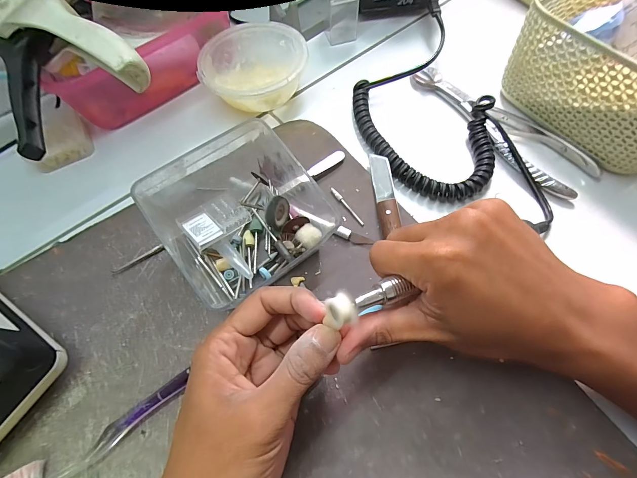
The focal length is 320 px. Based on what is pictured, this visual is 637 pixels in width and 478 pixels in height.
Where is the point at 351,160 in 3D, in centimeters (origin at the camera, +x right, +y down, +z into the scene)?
(3.0, -7.1, 28.7)

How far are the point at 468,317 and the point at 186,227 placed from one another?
0.191 m

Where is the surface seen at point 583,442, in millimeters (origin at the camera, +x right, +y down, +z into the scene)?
(160, 123, 191)

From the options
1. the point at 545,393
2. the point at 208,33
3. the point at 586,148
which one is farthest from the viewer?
the point at 208,33

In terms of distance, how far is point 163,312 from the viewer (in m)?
0.236

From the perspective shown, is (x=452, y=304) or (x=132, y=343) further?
(x=132, y=343)

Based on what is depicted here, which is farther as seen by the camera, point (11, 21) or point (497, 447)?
point (11, 21)

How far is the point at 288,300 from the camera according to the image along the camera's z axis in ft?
0.578

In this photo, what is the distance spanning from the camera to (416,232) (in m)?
0.183

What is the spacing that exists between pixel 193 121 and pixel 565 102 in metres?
0.332

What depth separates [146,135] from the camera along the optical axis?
312mm

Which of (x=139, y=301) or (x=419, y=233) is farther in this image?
(x=139, y=301)

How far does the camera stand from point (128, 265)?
0.830ft

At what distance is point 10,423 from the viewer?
0.615ft

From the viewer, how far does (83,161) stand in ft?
0.998

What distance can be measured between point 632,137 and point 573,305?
0.170m

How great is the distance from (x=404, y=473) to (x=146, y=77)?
315 millimetres

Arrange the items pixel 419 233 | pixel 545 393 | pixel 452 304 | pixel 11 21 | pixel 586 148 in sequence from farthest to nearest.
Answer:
pixel 586 148, pixel 11 21, pixel 545 393, pixel 419 233, pixel 452 304

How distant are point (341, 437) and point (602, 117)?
30.6 centimetres

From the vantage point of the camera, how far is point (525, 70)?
10.89 inches

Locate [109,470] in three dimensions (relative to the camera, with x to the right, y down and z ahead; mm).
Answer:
(-128, 142, 194)

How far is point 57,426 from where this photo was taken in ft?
0.673

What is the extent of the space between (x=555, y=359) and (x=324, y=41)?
1.217ft
